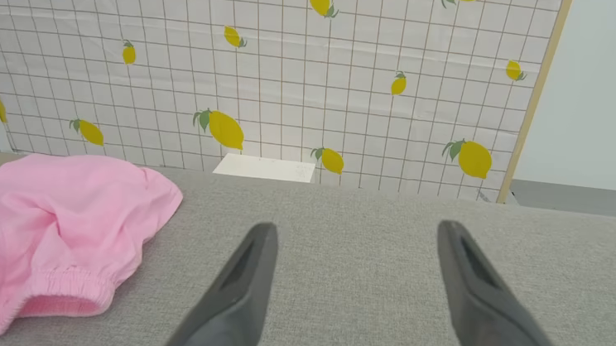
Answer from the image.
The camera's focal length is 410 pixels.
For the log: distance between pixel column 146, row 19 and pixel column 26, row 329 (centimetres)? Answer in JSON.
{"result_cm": 76.0}
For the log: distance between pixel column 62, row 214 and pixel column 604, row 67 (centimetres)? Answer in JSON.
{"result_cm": 111.0}
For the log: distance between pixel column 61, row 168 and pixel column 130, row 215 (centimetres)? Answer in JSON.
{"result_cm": 12.9}
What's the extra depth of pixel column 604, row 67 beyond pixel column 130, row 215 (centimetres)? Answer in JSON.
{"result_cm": 58.6}
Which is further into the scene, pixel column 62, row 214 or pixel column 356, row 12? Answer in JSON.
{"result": "pixel column 356, row 12"}
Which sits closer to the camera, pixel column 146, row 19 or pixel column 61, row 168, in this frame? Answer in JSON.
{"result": "pixel column 61, row 168"}
